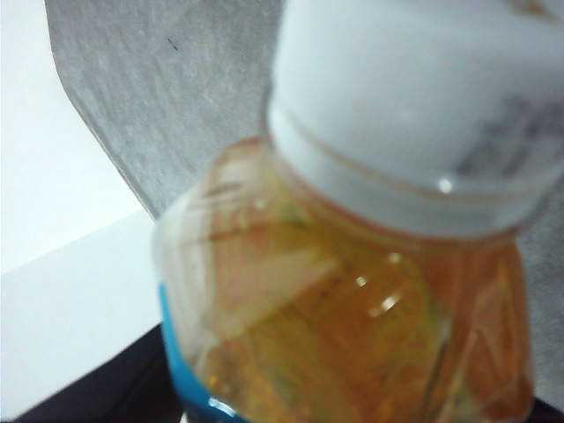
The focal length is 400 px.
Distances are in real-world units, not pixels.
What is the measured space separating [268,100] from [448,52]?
13.7 centimetres

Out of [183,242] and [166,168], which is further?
[166,168]

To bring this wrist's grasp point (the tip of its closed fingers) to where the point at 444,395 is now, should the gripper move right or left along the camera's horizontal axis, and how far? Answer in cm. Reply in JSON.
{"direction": "right", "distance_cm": 2.7}

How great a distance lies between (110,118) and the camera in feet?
1.912

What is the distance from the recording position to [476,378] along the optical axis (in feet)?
0.251

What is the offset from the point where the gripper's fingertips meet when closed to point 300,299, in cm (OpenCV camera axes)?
(0.4, 0.3, 2.7)

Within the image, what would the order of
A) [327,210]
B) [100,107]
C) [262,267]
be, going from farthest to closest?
[100,107], [327,210], [262,267]

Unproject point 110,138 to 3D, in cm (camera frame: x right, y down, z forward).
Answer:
(-27.7, -11.4, 62.5)

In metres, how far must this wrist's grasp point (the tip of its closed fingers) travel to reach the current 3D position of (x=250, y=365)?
0.035

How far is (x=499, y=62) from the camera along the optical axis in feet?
0.601

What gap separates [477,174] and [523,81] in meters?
0.051

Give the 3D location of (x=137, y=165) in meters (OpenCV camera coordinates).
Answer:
(-0.220, -0.069, 0.586)

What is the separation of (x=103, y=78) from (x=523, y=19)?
509mm

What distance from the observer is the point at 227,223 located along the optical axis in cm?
25.1

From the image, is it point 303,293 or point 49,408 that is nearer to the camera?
point 49,408

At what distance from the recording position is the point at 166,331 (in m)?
0.097

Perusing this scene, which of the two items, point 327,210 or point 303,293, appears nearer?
point 303,293

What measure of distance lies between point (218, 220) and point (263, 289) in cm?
12.2

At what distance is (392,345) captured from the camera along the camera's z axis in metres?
0.096

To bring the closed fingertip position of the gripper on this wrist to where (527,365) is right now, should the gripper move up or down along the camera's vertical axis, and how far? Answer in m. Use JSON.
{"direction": "down", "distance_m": 0.058}

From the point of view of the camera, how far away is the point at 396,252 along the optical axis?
0.241 metres

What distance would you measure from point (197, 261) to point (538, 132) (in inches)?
6.39

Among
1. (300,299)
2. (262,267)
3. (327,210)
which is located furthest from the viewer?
(327,210)

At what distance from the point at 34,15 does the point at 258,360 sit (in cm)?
65.5

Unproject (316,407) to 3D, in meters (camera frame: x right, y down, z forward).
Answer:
(0.006, 0.043, 0.089)

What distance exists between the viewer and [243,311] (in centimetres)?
11.3

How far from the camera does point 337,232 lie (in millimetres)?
249
